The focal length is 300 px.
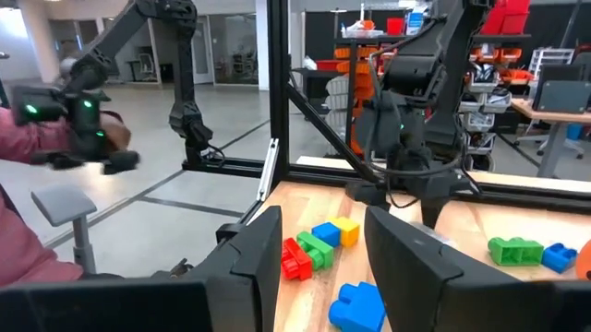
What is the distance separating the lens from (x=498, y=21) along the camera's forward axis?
180.1cm

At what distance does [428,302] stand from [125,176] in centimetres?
314.0

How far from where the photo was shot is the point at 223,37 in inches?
208.99

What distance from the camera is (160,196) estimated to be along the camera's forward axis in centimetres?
238.5

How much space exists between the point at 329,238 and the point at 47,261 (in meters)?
0.707

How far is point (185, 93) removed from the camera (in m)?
0.721

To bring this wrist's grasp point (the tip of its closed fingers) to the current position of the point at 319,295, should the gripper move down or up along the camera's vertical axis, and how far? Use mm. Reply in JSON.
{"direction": "down", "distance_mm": 153}

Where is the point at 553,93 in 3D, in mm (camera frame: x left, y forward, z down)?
(-1593, 1830, -460)

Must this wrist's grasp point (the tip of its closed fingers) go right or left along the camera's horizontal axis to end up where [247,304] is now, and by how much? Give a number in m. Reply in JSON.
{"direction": "left", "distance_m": 0.020}

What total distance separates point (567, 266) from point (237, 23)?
5.624m

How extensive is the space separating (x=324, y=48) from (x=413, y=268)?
4610 mm

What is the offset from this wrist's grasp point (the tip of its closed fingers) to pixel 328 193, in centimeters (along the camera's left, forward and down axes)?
(-6.1, 56.6, 3.9)

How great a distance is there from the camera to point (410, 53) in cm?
41.4

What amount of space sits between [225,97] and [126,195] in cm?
344.9

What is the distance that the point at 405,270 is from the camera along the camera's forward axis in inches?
2.91

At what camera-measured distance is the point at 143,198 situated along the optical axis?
2358 mm

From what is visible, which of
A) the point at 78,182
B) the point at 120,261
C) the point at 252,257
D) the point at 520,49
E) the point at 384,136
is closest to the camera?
the point at 252,257

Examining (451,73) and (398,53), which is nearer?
(398,53)

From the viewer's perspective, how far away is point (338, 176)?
729mm

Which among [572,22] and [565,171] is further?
[572,22]

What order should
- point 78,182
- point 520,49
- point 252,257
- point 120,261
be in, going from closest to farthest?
1. point 252,257
2. point 120,261
3. point 520,49
4. point 78,182

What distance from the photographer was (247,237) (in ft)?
0.258

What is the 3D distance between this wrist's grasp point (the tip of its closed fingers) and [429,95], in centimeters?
34.9

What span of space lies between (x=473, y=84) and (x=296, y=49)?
3.035 meters

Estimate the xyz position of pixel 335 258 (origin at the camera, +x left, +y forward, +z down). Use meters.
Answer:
(-0.061, 0.467, 0.143)

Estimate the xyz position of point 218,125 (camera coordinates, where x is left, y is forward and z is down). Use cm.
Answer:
(105.7, 402.4, -56.4)

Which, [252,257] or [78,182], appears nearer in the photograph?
[252,257]
